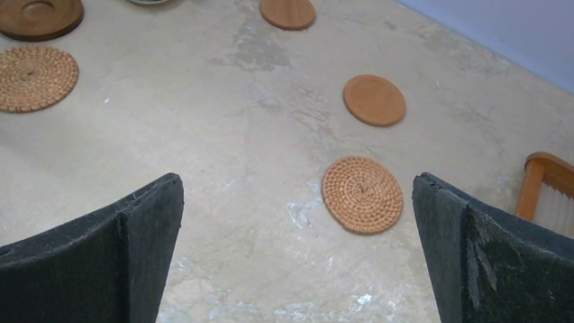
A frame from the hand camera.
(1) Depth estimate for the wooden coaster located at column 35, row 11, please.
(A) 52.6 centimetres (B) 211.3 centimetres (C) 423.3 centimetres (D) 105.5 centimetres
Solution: (A) 52.6 centimetres
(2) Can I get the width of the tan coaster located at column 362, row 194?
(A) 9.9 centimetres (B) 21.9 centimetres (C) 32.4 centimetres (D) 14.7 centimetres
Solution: (A) 9.9 centimetres
